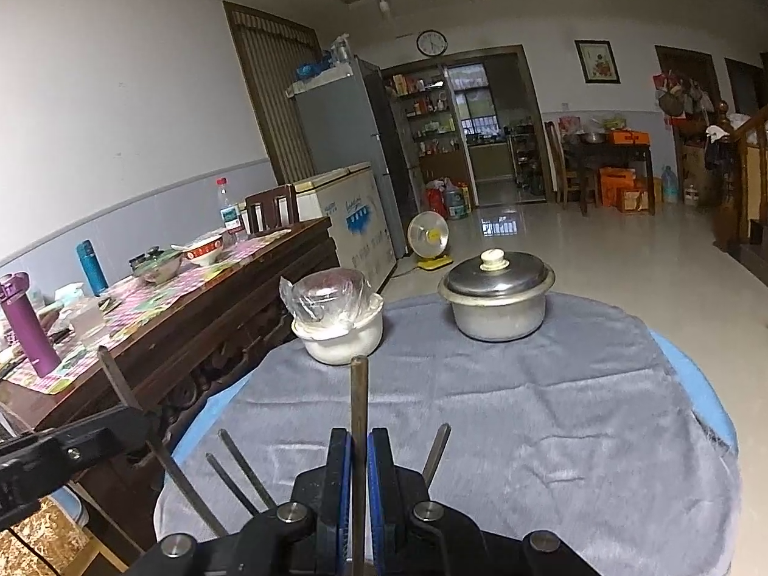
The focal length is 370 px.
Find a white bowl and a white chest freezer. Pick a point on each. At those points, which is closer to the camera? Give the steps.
White bowl: at (363, 338), depth ≈ 67.6 cm
White chest freezer: at (345, 193), depth ≈ 214.5 cm
Comparison: 67.6 < 214.5
Answer: white bowl
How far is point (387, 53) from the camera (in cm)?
365.7
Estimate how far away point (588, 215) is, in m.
3.17
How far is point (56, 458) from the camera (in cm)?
9.8
